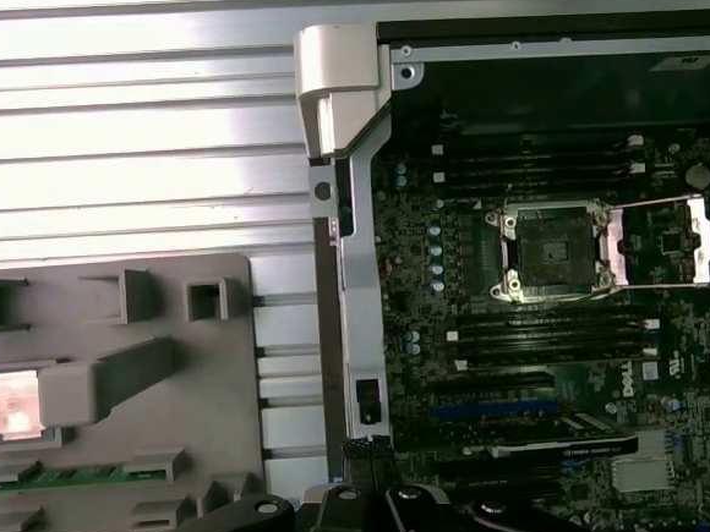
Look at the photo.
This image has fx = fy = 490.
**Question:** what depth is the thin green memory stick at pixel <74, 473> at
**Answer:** Approximately 0.348 m

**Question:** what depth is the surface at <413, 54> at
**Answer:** Approximately 0.218 m

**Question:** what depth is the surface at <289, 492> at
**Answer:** Approximately 0.371 m

